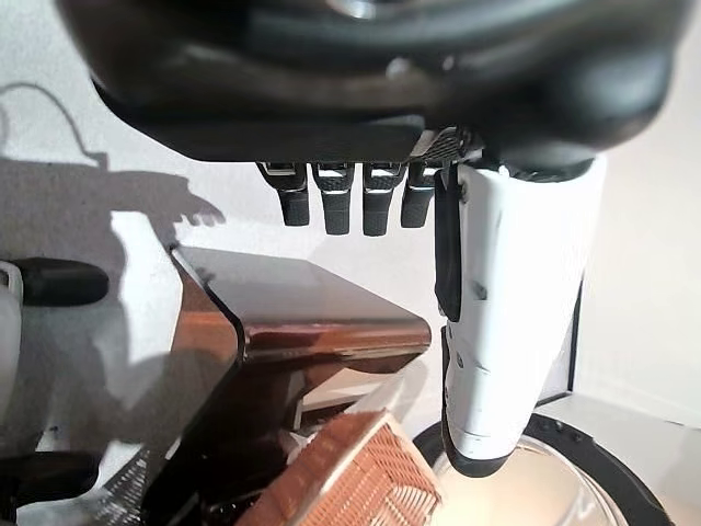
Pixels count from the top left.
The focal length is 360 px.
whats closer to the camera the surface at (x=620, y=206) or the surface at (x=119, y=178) the surface at (x=119, y=178)
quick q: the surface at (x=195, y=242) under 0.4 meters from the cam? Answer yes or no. no
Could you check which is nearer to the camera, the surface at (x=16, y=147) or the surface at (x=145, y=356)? the surface at (x=16, y=147)
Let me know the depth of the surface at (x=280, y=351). 0.318 meters
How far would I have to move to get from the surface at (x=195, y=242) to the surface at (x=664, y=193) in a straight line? 1.447 meters
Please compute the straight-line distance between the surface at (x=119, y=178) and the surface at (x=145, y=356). 0.286 meters
